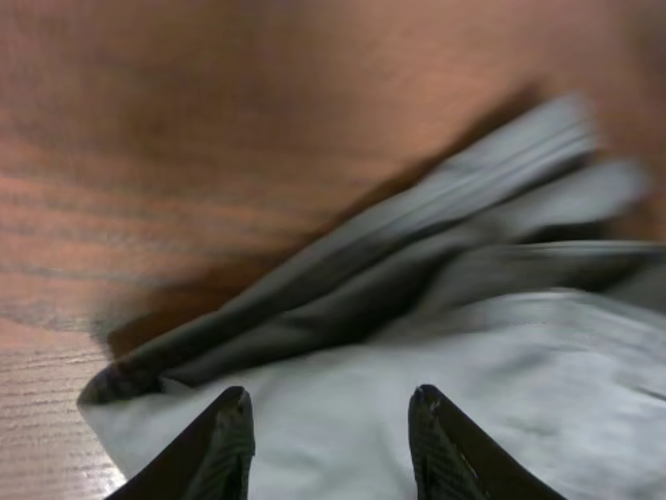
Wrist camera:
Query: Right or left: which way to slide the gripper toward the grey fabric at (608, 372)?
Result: The grey fabric at (608, 372)? right.
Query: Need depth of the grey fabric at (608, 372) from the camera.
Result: I'd say 23.6 cm.
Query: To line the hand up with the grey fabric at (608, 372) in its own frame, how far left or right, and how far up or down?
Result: You'd move 14.6 cm right and 9.0 cm down.
